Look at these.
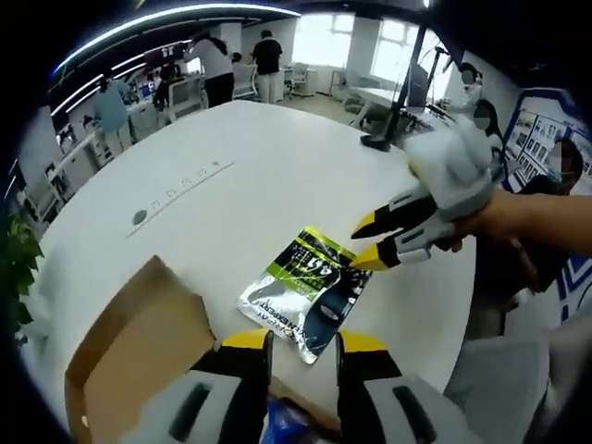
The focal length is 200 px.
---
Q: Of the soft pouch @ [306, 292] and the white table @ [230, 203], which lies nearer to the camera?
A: soft pouch
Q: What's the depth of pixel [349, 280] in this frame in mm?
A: 254
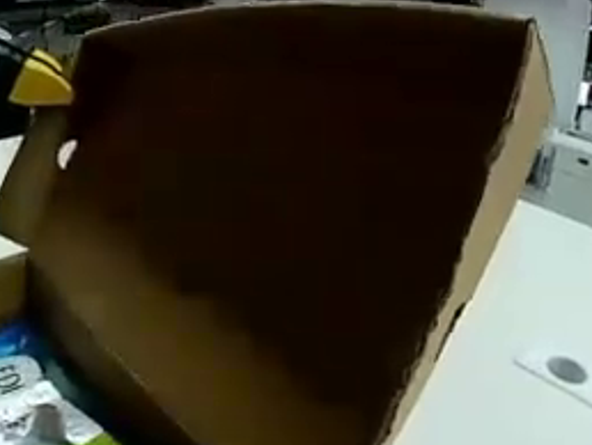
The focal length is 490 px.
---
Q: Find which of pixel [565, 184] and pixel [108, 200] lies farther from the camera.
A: pixel [565, 184]
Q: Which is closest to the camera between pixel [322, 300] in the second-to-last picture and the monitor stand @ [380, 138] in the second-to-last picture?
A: pixel [322, 300] in the second-to-last picture
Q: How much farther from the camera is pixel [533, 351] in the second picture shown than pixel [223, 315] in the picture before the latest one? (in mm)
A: 178
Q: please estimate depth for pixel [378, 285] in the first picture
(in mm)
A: 255
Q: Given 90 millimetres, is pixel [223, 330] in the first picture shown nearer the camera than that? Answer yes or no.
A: No
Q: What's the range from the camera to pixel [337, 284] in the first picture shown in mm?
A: 249
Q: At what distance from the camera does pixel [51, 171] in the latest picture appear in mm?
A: 308
